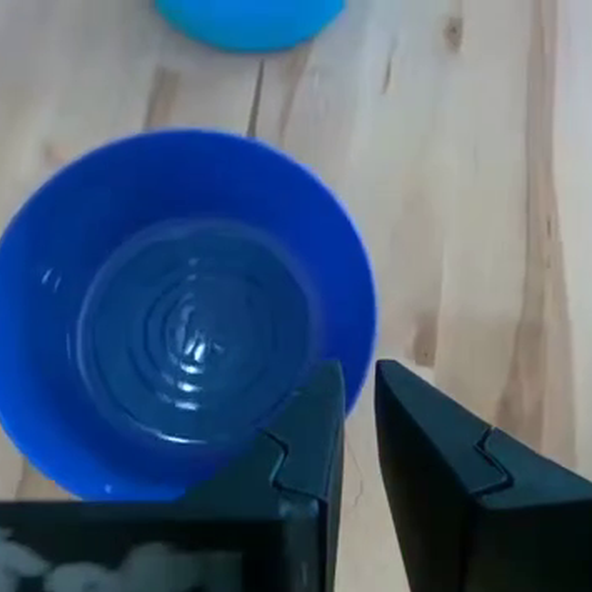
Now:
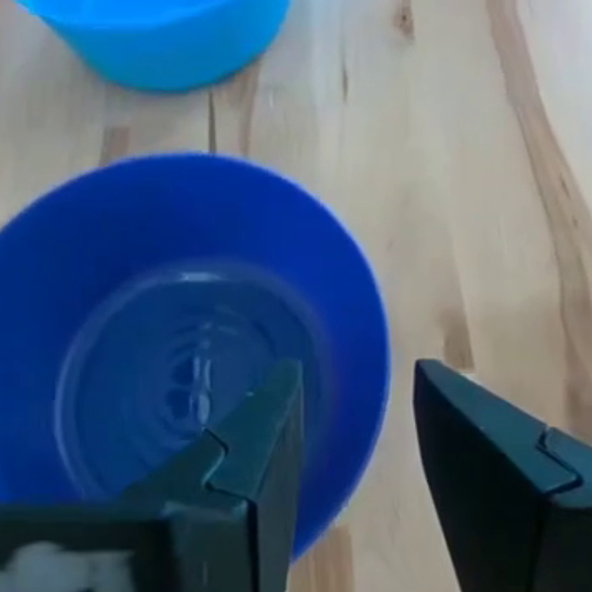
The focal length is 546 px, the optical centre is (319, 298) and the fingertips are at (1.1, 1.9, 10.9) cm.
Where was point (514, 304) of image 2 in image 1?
[481, 315]
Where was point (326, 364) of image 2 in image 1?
[316, 333]
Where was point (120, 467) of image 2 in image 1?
[128, 386]
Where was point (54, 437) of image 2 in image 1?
[75, 354]
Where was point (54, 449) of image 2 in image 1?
[74, 364]
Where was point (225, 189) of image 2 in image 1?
[254, 172]
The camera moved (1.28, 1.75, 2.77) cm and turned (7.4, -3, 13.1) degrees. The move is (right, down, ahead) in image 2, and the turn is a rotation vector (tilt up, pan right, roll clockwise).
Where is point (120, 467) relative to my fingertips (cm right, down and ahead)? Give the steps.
In image 1: (128, 386)
Lens distortion: small
With the camera's turn undone = (128, 386) rotated by (-7.4, 3, -13.1) degrees = (187, 497)
Shift in x = 187 - 120 = 67 px
Pixels from centre = 187 - 319 = -132 px
Depth = (focal length * move right - pixels from centre * move ahead) / shift = (546 * 1.28 - (-132) * 2.77) / 67 = (698.88 - (-365.64)) / 67 = 1064.52 / 67 = 15.9 cm
Right of the camera = (x - centre x) * depth / focal length = (120 - 319) * 15.9 / 546 = -5.8 cm
Down from the camera = (y - centre y) * depth / focal length = (467 - 298) * 15.9 / 546 = 4.9 cm
Offset = (right, down, depth) - fingertips = (-5.8, 4.9, 15.9) - (1.1, 1.9, 10.9) = (-6.9, 3.0, 5.0) cm
Is that point where the fingertips would close? no
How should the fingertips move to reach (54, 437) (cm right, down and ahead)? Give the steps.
In image 1: (75, 354)
Lens distortion: small
With the camera's turn undone = (75, 354) rotated by (-7.4, 3, -13.1) degrees = (129, 476)
Shift in x = 129 - 54 = 75 px
Pixels from centre = 129 - 319 = -190 px
Depth = (focal length * move right - pixels from centre * move ahead) / shift = (546 * 1.28 - (-190) * 2.77) / 75 = (698.88 - (-526.3)) / 75 = 1225.18 / 75 = 16.3 cm
Right of the camera = (x - centre x) * depth / focal length = (54 - 319) * 16.3 / 546 = -7.9 cm
Down from the camera = (y - centre y) * depth / focal length = (437 - 298) * 16.3 / 546 = 4.1 cm
Offset = (right, down, depth) - fingertips = (-7.9, 4.1, 16.3) - (1.1, 1.9, 10.9) = (-9.0, 2.2, 5.4) cm
Is that point where the fingertips would close? no
